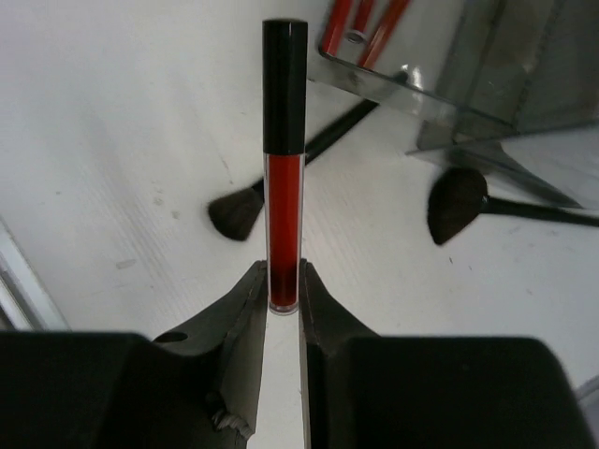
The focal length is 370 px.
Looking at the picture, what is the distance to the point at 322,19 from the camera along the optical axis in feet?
0.91

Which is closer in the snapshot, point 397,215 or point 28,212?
point 28,212

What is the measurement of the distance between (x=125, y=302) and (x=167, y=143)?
0.404 ft

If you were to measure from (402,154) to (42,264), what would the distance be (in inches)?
11.32

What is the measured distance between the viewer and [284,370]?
0.31m

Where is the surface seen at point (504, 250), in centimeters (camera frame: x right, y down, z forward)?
(18.8, 1.8, 33.4)

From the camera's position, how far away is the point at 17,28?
24.1 centimetres

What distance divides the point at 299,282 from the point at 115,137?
0.21 meters

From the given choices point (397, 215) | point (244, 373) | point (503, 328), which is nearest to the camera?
point (244, 373)

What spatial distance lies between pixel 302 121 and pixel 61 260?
0.23 metres

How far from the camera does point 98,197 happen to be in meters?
0.26

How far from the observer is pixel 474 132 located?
230 millimetres

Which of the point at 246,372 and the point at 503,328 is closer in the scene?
the point at 246,372

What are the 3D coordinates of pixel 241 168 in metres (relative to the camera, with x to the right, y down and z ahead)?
(-0.045, -0.047, 0.280)

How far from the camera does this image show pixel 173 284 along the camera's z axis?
280mm

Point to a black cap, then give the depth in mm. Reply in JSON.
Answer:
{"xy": [284, 89], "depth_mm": 106}

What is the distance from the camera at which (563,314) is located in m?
0.36

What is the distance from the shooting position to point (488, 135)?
0.713ft
